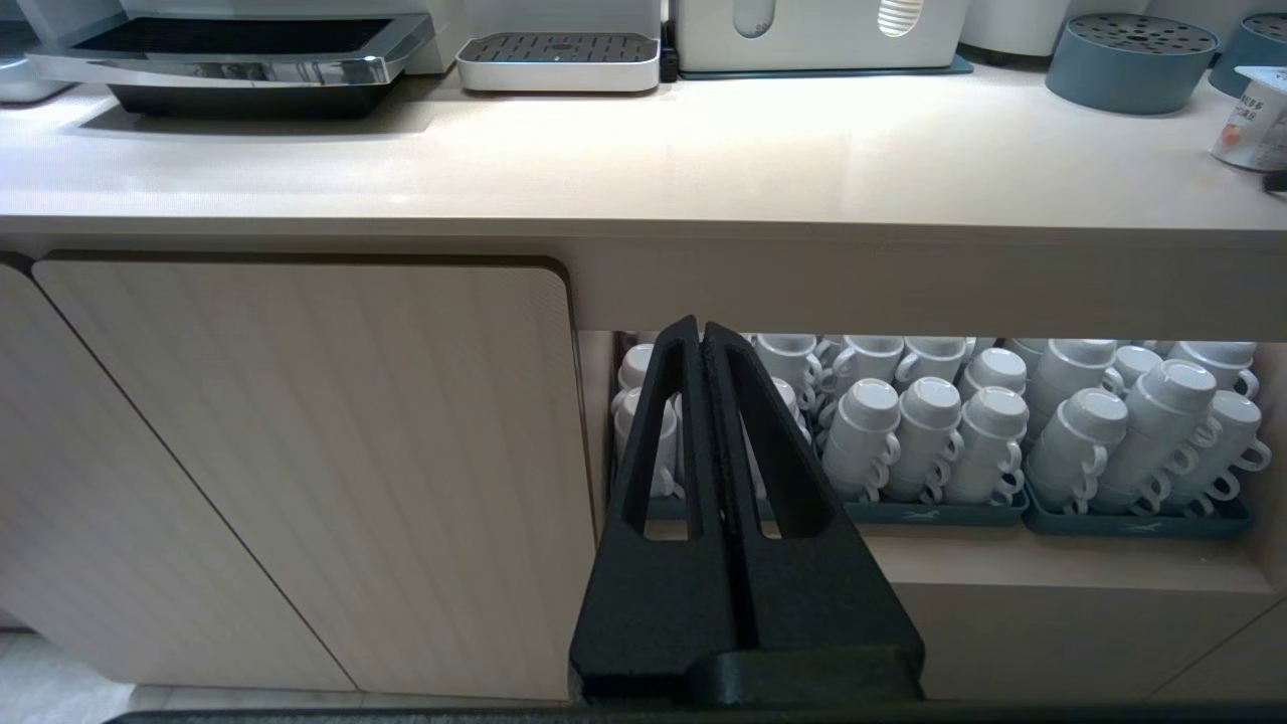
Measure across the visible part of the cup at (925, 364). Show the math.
Actual size ≈ 7.8 cm
Edges: (898, 364), (960, 364)
Size in pixels = 960 - 898 = 62 px
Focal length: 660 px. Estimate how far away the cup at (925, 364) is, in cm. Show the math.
Distance from the camera = focal length * actual size / size in pixels = 660 * 7.8 / 62 = 83.0 cm
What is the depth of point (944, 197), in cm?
47.1
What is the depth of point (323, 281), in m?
0.486
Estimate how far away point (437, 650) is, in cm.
93.5
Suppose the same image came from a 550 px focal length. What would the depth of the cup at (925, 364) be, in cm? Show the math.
Distance from the camera = focal length * actual size / size in pixels = 550 * 7.8 / 62 = 69.2 cm
